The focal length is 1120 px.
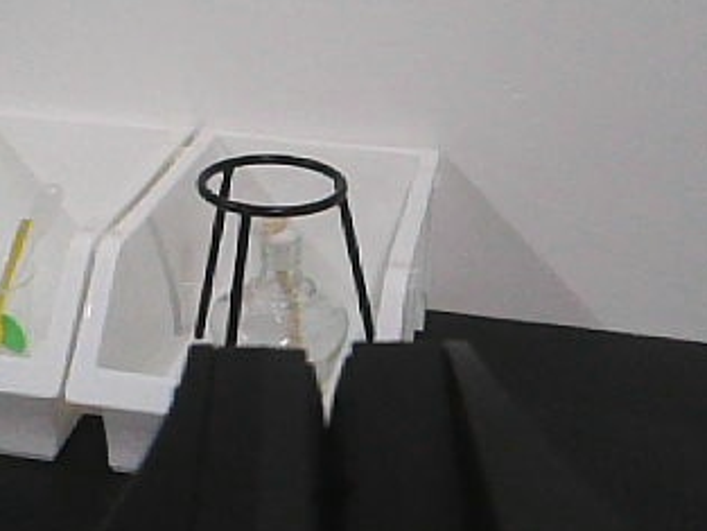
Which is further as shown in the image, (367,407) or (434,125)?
(434,125)

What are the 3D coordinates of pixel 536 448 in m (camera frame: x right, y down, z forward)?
(0.015, 0.015, 0.098)

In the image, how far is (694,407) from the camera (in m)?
0.66

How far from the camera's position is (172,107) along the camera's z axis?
72.1 centimetres

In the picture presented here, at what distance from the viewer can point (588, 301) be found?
0.73 meters

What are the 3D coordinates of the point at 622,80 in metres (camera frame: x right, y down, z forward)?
(0.163, -0.112, 0.672)

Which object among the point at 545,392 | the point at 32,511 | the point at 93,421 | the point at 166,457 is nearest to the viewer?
the point at 166,457

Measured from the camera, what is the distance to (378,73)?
0.69 m

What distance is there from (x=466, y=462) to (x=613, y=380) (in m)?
0.60

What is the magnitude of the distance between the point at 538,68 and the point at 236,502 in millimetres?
616

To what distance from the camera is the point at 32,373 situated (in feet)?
1.76

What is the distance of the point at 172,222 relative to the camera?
0.63 m

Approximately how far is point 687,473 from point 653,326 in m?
0.15

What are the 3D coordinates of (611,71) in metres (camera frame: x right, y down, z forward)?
(0.156, -0.117, 0.670)

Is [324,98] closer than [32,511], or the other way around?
[32,511]

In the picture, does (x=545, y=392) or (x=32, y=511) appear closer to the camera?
(x=32, y=511)

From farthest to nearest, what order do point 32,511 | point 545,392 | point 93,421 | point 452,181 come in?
1. point 452,181
2. point 545,392
3. point 93,421
4. point 32,511

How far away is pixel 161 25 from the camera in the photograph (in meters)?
0.70

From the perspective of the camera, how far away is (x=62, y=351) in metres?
0.54

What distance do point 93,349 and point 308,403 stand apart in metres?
0.45

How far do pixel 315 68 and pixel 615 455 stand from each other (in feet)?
0.94

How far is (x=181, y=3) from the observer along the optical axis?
27.22 inches

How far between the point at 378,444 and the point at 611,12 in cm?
60.0
